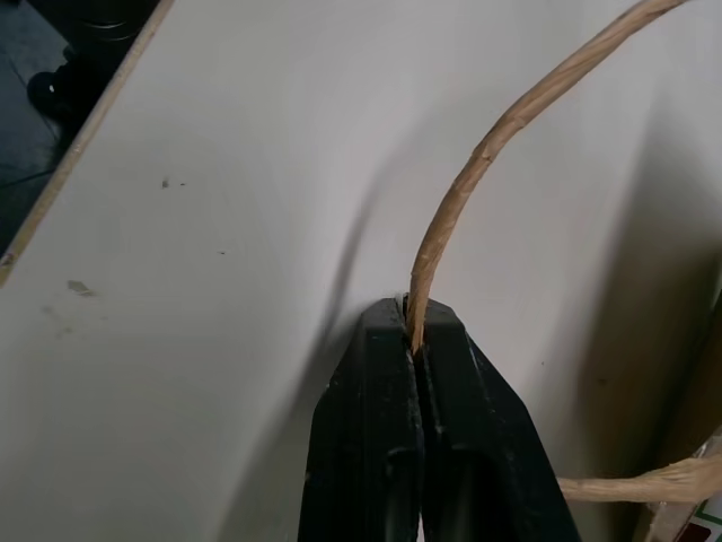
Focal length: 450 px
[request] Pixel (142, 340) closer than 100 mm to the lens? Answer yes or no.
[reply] yes
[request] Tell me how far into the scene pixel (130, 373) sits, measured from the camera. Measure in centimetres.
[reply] 7.7 cm
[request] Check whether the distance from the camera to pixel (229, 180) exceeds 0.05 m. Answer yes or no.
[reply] yes
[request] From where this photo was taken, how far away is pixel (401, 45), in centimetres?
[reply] 10.7 cm
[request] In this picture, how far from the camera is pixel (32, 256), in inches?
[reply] 2.8 in
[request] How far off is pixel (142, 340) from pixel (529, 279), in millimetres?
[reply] 99 mm
